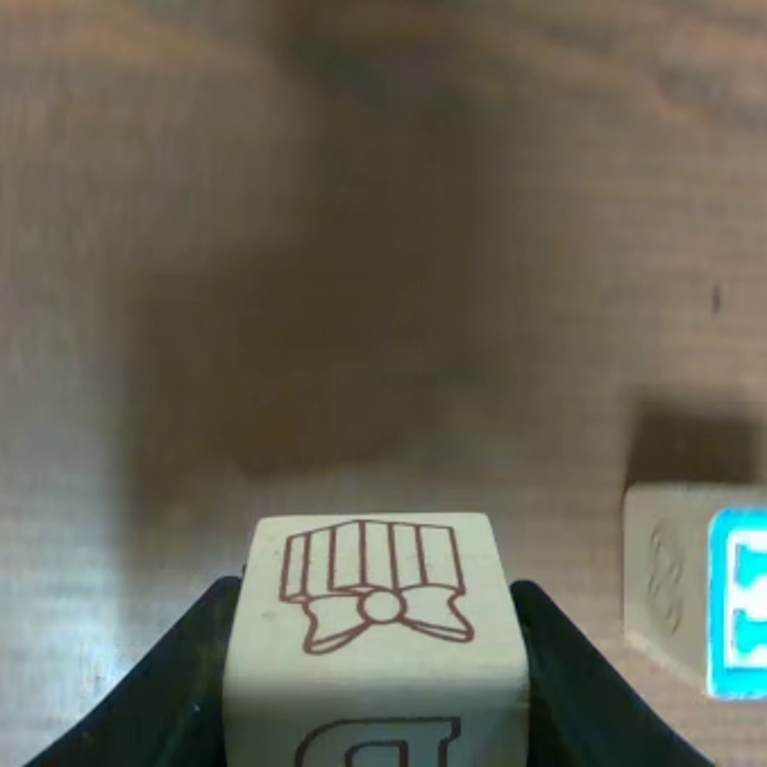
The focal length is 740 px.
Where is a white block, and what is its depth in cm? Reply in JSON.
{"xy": [377, 677], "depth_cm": 7.1}
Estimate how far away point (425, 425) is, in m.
0.144
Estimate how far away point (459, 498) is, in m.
0.145
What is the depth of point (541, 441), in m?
0.148
